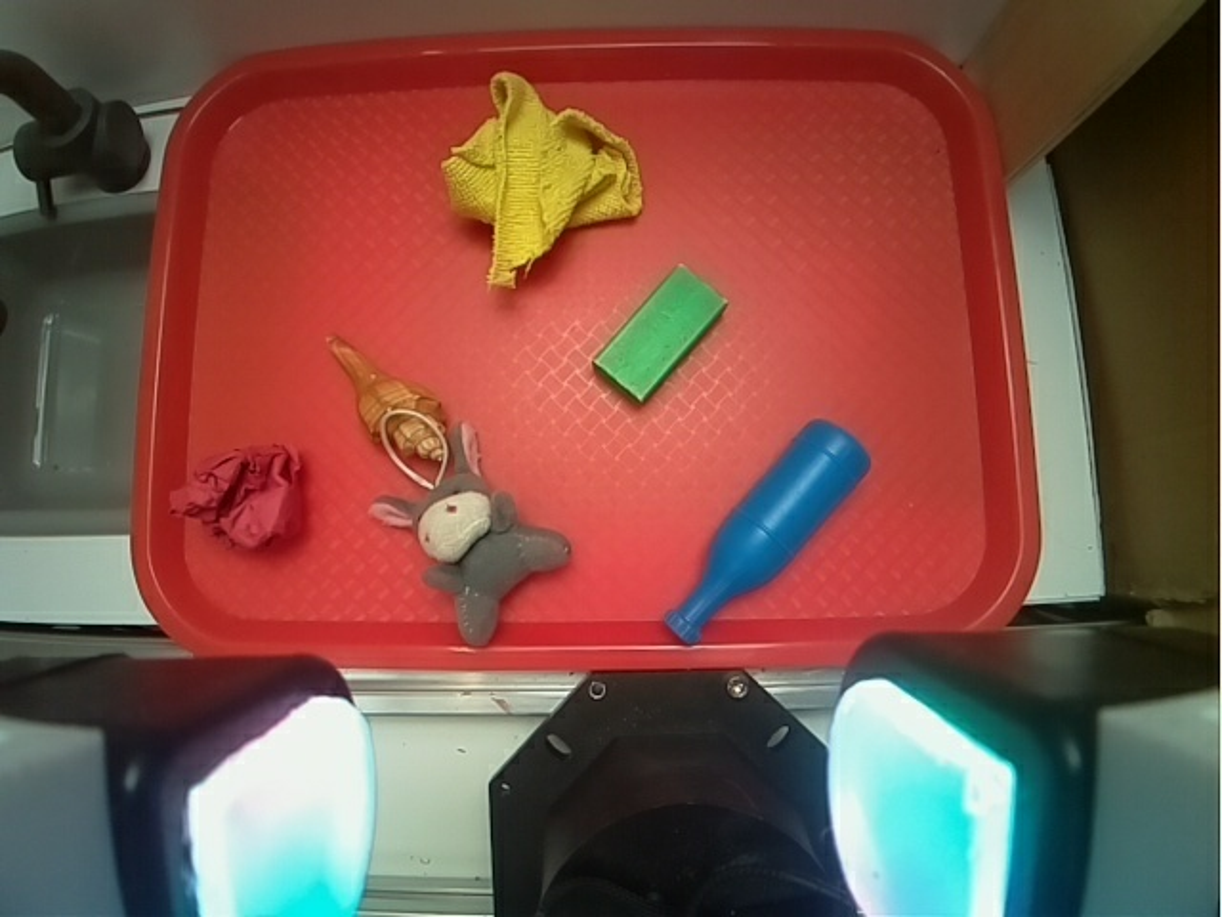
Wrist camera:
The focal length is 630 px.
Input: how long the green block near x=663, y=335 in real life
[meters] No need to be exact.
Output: 0.06
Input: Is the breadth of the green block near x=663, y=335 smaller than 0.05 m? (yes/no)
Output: yes
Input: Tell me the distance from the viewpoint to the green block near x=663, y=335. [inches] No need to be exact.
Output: 11
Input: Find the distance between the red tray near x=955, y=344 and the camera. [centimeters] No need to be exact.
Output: 30
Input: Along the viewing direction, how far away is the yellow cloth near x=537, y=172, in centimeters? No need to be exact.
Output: 28
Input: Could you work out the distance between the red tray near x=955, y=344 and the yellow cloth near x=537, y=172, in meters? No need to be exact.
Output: 0.21
